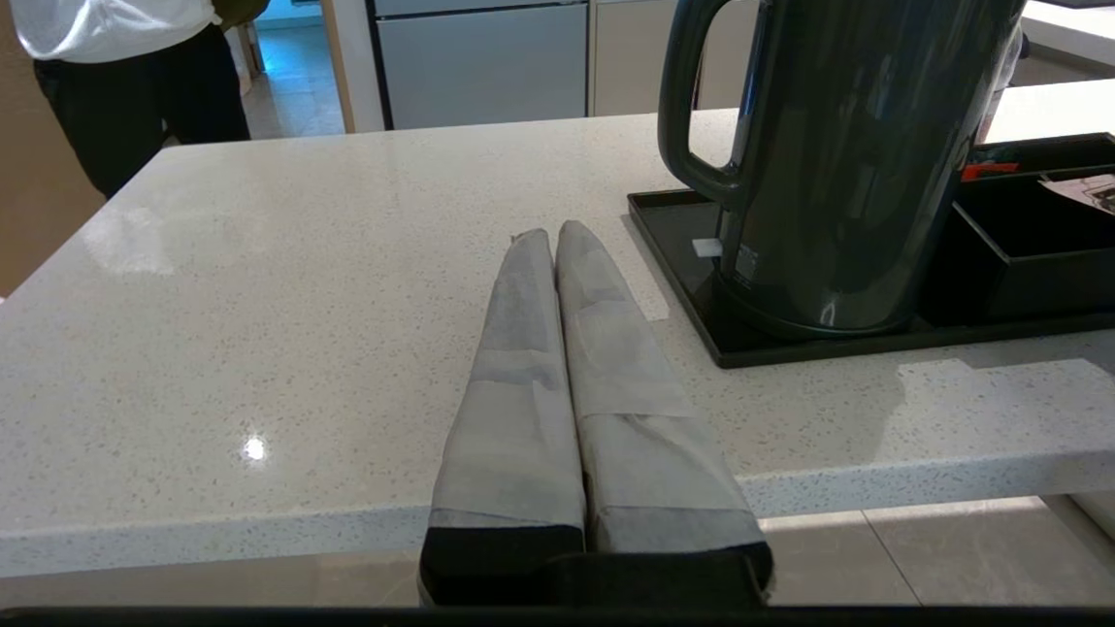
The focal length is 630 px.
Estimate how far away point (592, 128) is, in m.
0.83
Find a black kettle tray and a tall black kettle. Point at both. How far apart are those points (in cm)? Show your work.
Black kettle tray: pixel (678, 269), depth ≈ 52.0 cm
Tall black kettle: pixel (852, 121), depth ≈ 35.8 cm
Gap across the image ≈ 9.6 cm
Depth gap = 52.0 − 35.8 = 16.2 cm
Distance = √(gap across the image² + depth gap²) = √(9.6² + 16.2²) = 18.8 cm
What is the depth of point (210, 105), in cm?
158.8
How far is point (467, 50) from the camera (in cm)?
201.1
